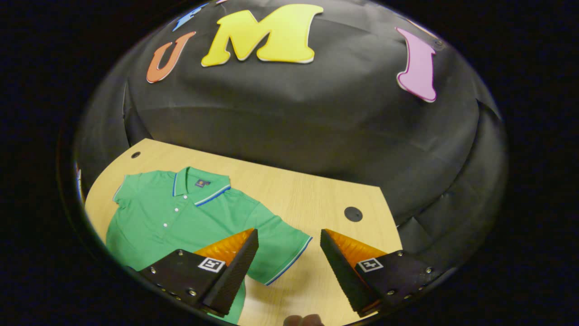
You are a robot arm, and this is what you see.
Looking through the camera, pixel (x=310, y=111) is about 0.342 m away.
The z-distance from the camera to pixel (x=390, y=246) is 0.238 m.
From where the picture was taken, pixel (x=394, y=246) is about 0.237 m away.
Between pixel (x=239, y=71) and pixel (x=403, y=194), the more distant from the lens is pixel (x=403, y=194).
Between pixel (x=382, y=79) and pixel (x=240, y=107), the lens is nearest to pixel (x=382, y=79).
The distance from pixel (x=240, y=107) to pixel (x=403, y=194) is 0.683 m.
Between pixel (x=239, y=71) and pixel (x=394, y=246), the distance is 0.654 m.
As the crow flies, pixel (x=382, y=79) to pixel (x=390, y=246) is 0.468 m.
